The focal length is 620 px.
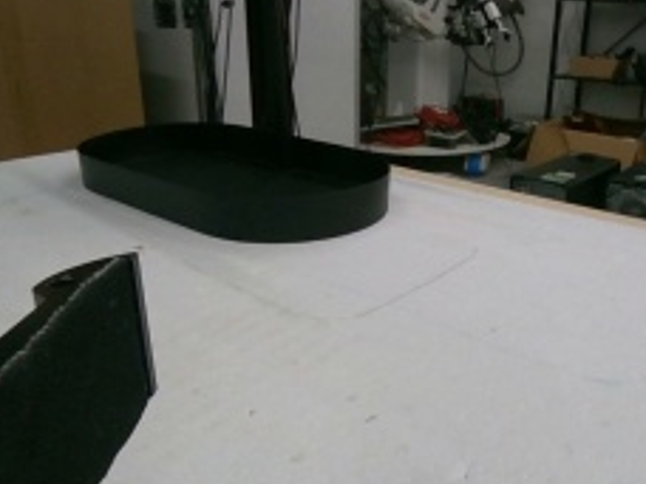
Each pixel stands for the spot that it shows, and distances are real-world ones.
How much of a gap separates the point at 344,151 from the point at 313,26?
2140 mm

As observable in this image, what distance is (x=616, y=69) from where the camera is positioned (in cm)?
285.1

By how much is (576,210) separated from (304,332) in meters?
0.275

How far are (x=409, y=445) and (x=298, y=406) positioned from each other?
4.6 centimetres

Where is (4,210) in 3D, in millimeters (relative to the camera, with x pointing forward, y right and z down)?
(472, -232, -23)

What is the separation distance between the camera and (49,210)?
470 millimetres

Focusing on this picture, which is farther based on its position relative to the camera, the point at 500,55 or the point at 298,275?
the point at 500,55

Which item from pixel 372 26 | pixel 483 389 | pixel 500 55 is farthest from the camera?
pixel 500 55

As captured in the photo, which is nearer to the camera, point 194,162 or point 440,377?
point 440,377

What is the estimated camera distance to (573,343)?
0.266 metres

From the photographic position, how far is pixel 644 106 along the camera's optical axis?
297.1 centimetres

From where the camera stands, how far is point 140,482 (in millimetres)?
200

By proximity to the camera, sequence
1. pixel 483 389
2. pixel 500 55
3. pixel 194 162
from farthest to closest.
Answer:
pixel 500 55 → pixel 194 162 → pixel 483 389

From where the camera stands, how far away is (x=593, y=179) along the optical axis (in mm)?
1622

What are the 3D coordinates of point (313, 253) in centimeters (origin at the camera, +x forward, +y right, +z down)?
(37.7, -0.5, 0.7)

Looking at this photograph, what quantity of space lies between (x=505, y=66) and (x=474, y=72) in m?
0.207

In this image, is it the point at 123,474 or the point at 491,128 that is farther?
the point at 491,128

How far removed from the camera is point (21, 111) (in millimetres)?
1969

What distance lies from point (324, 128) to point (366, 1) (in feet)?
2.587

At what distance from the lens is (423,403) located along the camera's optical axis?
232 millimetres

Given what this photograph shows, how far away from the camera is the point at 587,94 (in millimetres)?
3219

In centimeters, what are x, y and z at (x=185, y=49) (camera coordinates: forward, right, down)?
(229.4, -49.1, -69.9)

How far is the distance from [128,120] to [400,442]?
213.1 cm
